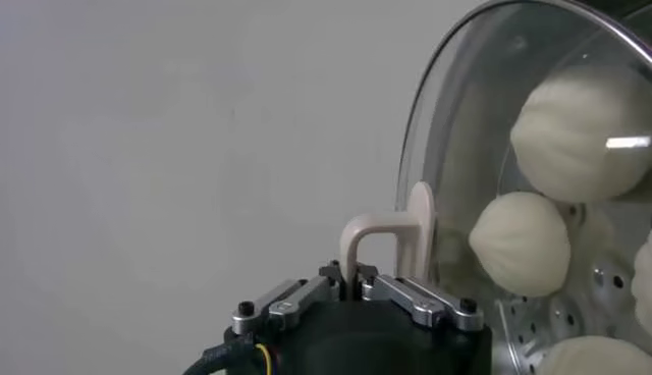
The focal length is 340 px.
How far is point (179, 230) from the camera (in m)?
0.51
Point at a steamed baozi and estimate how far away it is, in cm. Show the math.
Position in the image: (525, 243)
Endpoints: (485, 269), (563, 222)
Size in the image = √((563 − 485)² + (269 − 222)²) = 91 px
Real size ≈ 6.2 cm
Depth = focal length × real size / size in the image = 340 × 6.2 / 91 = 23.2 cm
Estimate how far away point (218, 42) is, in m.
0.49
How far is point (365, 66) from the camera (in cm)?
49.1
